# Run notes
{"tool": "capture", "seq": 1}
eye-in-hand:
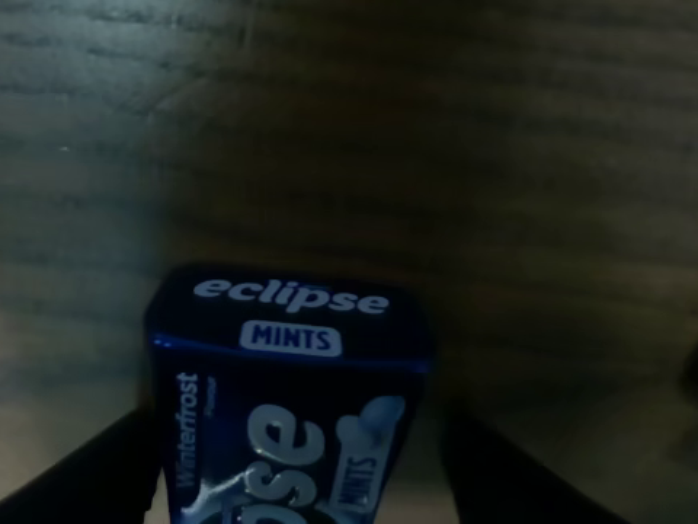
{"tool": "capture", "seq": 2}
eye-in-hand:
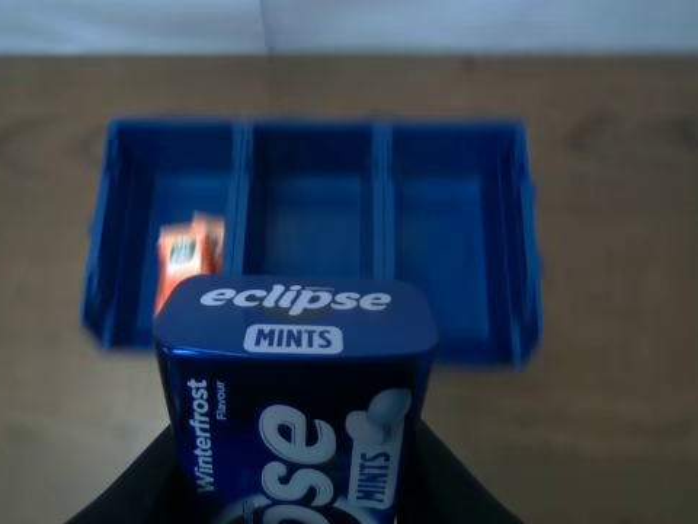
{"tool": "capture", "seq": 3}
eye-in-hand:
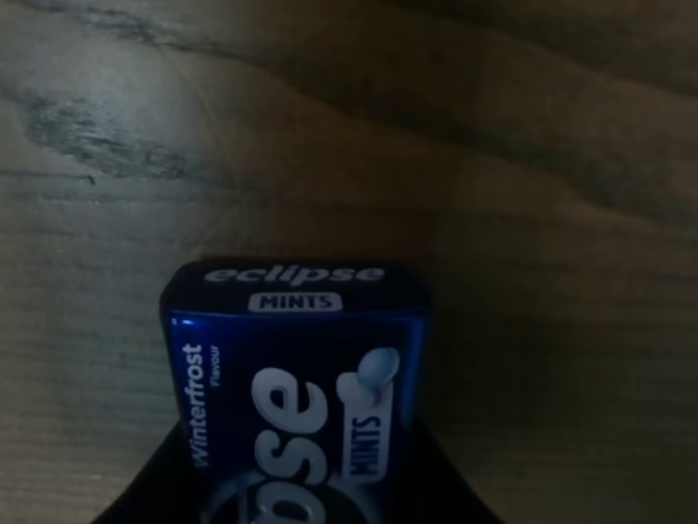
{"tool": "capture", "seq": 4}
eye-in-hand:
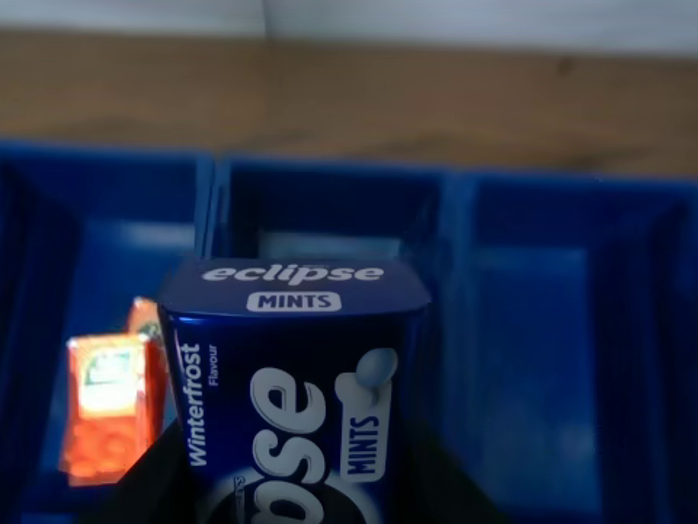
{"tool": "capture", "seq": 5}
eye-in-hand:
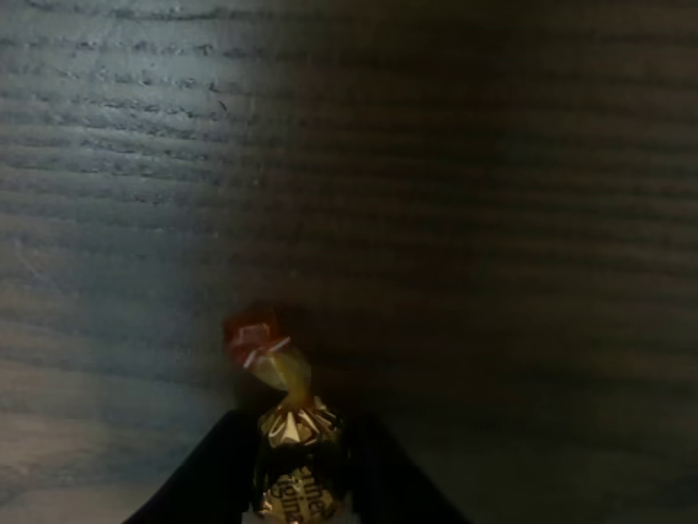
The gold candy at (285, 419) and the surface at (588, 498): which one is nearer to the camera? gold candy at (285, 419)
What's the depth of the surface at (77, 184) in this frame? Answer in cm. 7.7
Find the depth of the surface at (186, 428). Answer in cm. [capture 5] 9.3
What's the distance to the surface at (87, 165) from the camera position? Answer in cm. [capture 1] 6.8
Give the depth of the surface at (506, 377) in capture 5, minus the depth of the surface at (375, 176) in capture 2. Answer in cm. -23.6
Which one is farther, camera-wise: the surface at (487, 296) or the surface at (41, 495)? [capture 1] surface at (487, 296)
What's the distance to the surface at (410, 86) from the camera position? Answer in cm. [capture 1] 6.7
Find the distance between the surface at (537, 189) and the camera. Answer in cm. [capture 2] 42.3
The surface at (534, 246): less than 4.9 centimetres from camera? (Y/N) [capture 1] N
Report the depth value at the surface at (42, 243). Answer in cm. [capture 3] 7.8
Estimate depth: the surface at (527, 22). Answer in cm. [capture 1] 6.5
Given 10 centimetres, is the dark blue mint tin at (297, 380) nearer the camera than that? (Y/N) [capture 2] Y
